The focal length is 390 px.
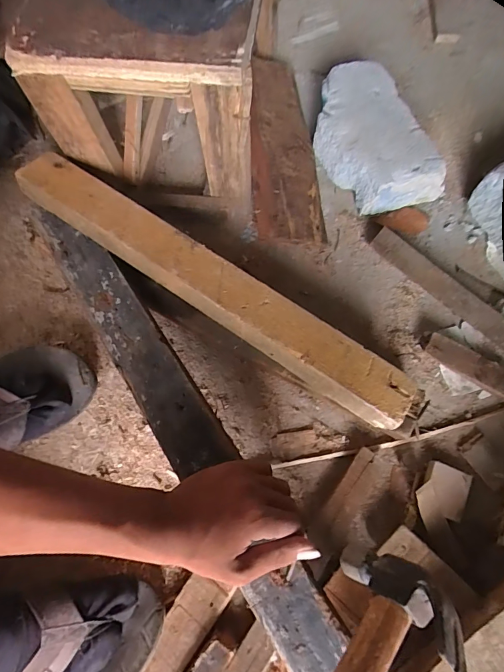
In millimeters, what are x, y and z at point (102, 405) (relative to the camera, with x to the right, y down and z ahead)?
(-184, 86, 476)

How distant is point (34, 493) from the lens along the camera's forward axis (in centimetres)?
26.2

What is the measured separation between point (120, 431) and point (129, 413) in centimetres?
2.3

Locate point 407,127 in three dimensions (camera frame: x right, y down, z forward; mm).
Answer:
(206, -277, 513)

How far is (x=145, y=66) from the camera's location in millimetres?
352

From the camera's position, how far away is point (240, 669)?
1.228 feet

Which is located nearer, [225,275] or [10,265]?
[225,275]

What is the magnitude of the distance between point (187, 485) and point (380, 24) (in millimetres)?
804

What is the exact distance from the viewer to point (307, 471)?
448 mm

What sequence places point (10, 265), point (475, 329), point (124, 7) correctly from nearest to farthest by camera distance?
point (124, 7), point (475, 329), point (10, 265)

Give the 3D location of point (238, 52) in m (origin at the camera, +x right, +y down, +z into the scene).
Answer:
(-0.012, -0.254, 0.346)

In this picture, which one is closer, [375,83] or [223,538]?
[223,538]

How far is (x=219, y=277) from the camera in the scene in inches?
16.18

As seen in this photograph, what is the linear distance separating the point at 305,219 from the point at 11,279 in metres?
0.405

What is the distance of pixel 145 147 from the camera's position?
1.979 ft

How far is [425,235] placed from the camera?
532 mm

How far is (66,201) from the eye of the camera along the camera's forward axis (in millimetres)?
429

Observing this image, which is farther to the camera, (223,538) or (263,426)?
(263,426)

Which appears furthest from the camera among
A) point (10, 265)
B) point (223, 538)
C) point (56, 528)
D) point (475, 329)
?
point (10, 265)

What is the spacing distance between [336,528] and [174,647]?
0.197m

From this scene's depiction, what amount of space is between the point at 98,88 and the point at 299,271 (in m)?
0.299

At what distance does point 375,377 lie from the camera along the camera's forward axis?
0.388 metres

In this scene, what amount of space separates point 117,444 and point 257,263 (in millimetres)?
292
